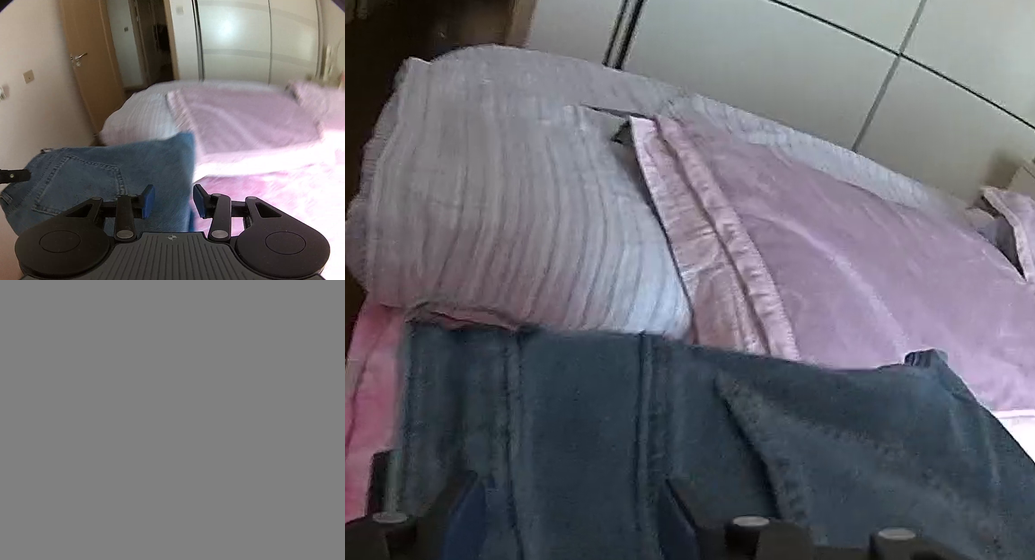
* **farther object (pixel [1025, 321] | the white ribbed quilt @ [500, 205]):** Pixel [1025, 321]
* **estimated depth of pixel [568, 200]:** 65.2 centimetres
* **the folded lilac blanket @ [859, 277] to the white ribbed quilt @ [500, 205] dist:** 37.2 centimetres
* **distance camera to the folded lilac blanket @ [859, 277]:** 69.7 centimetres
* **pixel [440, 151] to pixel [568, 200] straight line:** 14.3 centimetres
